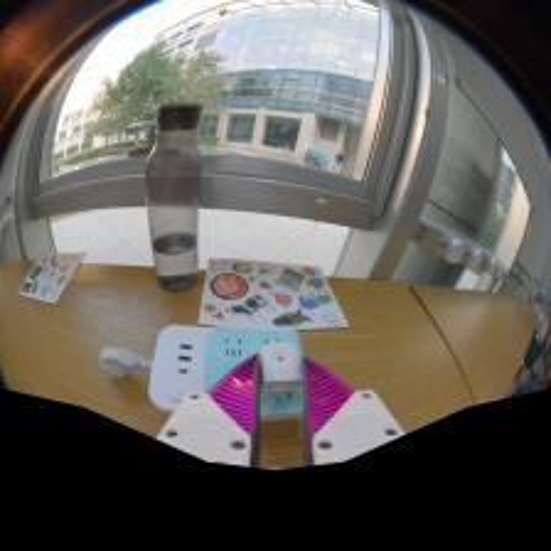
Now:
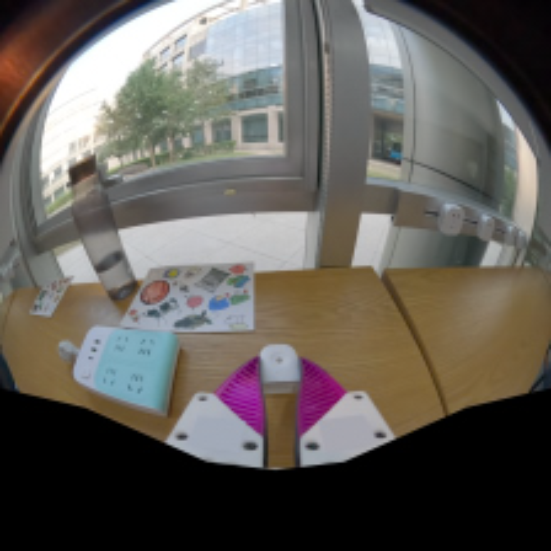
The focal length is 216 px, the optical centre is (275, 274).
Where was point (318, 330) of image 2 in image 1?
[390, 327]
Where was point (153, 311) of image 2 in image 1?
[239, 307]
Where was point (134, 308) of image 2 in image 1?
[209, 303]
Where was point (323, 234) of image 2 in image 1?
[382, 252]
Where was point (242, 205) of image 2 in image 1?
[319, 213]
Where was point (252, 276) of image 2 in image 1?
[325, 279]
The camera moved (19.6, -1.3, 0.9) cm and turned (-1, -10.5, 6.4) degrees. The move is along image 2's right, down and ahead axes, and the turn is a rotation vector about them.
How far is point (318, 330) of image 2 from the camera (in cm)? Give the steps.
Same point in image 1: (390, 327)
Lens distortion: too large to triangulate
Depth ≈ 26.5 cm
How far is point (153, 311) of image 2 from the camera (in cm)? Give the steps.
Same point in image 1: (239, 307)
Lens distortion: too large to triangulate
Depth ≈ 29.0 cm
